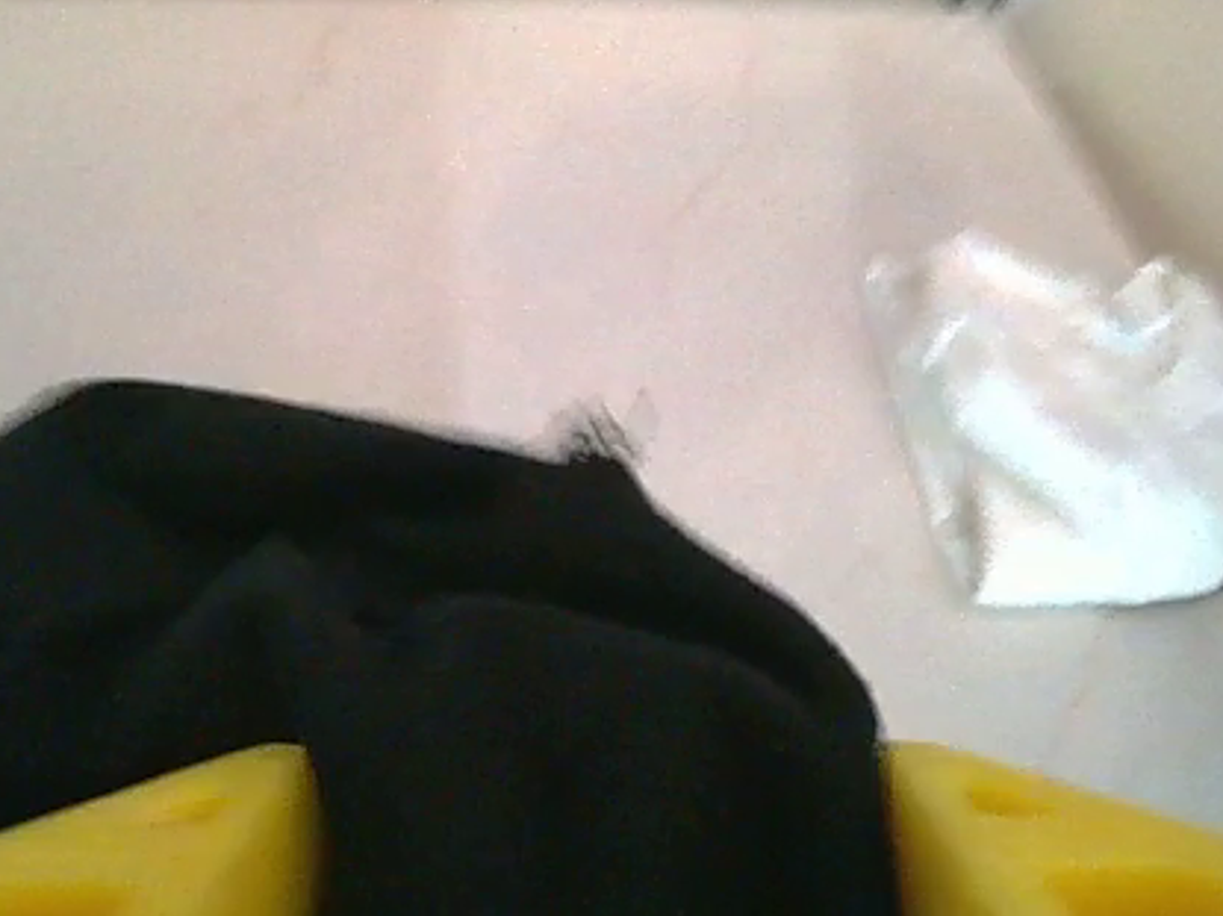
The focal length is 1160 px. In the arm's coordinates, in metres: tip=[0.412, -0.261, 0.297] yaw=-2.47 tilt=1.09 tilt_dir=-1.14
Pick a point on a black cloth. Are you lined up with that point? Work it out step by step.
Black cloth: pixel (608, 846)
Spot straight below the gripper: (592, 803)
Error right in the image ≈ -0.001 m
Error up in the image ≈ -0.004 m
Image right, in the arm's axes = (cos(yaw), sin(yaw)) = (cos(-2.47), sin(-2.47)) = (-0.783, -0.622)
Image up, in the arm's axes = (-sin(yaw), cos(yaw)) = (0.622, -0.783)
Move = error right · image right + error up · image up = -0.001 · (-0.783, -0.622) + (-0.004) · (0.622, -0.783) = (-0.002, 0.004) m
Target = tip + move = (0.412, -0.261) + (-0.002, 0.004) = (0.410, -0.257) m
Distance to move = √((-0.002)² + 0.004²) = 0.004 m
Lined up (within 0.02 m)? 0.004 < 0.02, so yes
